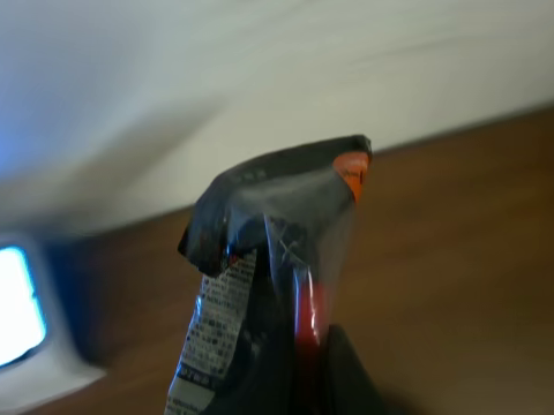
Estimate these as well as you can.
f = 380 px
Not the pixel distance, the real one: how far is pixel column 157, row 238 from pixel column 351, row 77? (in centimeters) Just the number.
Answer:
23.8
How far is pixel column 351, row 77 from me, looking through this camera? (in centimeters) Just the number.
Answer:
28.8
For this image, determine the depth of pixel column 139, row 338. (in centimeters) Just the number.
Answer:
34.6
